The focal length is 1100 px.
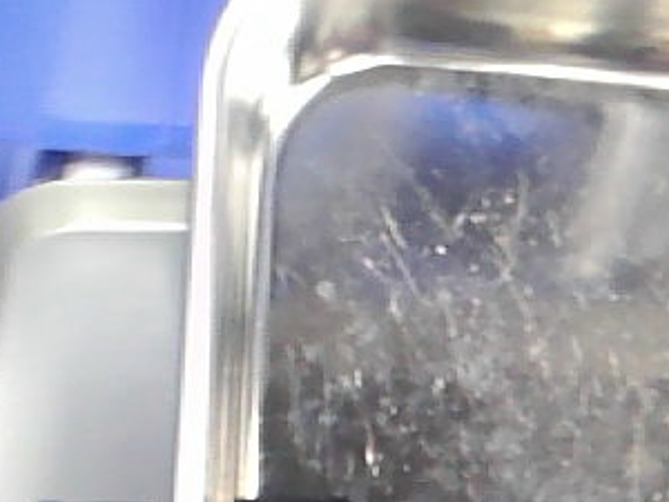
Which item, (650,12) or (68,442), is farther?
(68,442)

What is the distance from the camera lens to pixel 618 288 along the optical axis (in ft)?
0.670

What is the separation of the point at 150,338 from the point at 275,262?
0.580 feet

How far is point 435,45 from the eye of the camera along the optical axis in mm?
216

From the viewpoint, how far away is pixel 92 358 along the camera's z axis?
0.350m

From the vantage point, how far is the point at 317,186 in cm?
20.2

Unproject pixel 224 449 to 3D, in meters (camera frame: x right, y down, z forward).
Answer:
(-0.014, 0.026, 0.144)

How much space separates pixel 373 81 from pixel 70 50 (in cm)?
19.0

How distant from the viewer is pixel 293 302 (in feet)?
0.616

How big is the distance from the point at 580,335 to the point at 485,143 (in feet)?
0.129

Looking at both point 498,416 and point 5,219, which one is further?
point 5,219

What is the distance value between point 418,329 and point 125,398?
17.5 centimetres

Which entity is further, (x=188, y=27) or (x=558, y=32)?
(x=188, y=27)

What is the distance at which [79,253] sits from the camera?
38.1cm

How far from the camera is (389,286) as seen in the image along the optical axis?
0.633 feet

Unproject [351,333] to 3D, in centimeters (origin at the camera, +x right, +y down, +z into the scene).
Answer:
(0.3, 1.4, 18.7)

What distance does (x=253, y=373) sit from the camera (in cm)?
17.7

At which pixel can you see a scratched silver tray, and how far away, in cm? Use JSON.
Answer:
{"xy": [556, 411], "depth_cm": 18.8}
